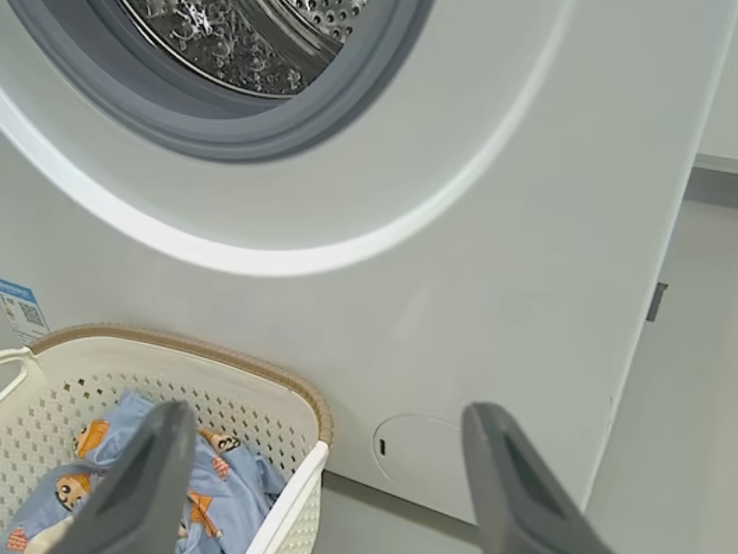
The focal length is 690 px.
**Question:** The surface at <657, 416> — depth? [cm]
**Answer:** Roughly 69.2 centimeters from the viewpoint.

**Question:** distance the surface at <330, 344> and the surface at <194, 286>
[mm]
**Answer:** 117 millimeters or so.

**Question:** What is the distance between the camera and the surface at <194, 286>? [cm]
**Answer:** Depth: 52.6 centimeters.

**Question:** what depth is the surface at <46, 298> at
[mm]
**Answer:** The depth is 619 millimeters.

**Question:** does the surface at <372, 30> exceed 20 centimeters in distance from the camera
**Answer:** yes

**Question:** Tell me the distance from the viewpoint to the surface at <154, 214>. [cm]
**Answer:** Roughly 53.2 centimeters.

